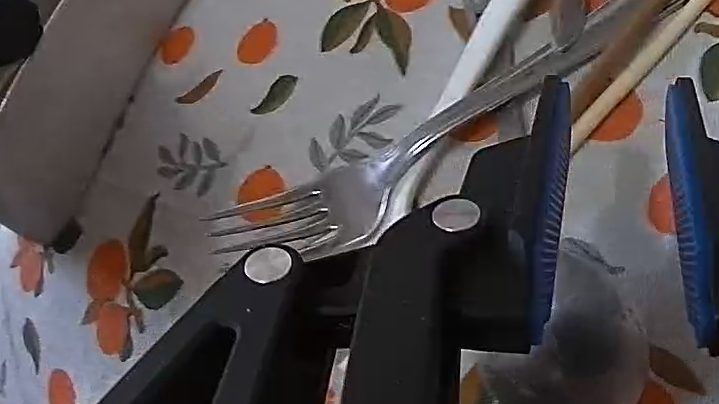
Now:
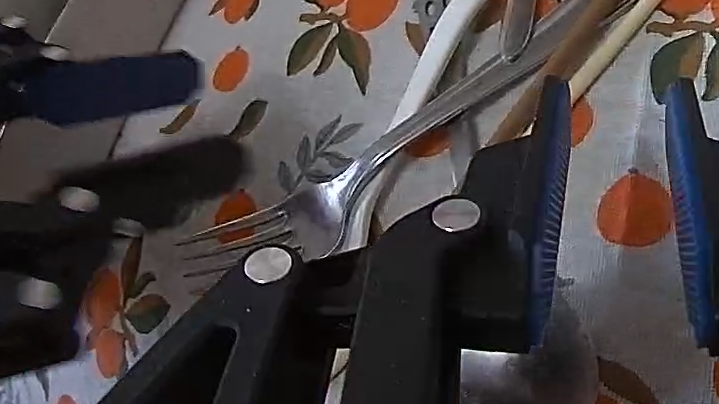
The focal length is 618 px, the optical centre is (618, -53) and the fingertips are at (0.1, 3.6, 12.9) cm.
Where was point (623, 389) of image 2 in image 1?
[670, 375]
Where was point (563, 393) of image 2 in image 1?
[602, 381]
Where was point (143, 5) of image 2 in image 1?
out of view
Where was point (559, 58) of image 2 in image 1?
[610, 52]
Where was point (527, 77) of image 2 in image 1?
[576, 69]
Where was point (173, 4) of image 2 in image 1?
out of view
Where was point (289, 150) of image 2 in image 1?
[322, 128]
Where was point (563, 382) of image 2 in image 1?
[601, 371]
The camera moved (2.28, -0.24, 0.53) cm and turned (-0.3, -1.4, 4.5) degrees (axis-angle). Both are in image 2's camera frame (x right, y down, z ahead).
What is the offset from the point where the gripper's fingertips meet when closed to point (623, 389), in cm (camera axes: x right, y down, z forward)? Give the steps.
Same point in image 1: (670, 375)
Lens distortion: too large to triangulate
Estimated depth ≈ 12.0 cm
Right of the camera ≈ 0.1 cm
Down from the camera ≈ 10.6 cm
From the fingertips = (right, down, depth) - fingertips = (0.1, 10.6, 12.0) - (0.1, 3.6, 12.9) = (0.0, 7.0, -0.9) cm
Between the fingers? no
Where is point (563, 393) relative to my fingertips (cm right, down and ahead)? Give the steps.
Same point in image 1: (602, 381)
Lens distortion: too large to triangulate
Estimated depth ≈ 11.9 cm
Right of the camera ≈ -1.3 cm
Down from the camera ≈ 10.7 cm
From the fingertips = (right, down, depth) - fingertips = (-1.3, 10.7, 11.9) - (0.1, 3.6, 12.9) = (-1.4, 7.1, -1.0) cm
Between the fingers? no
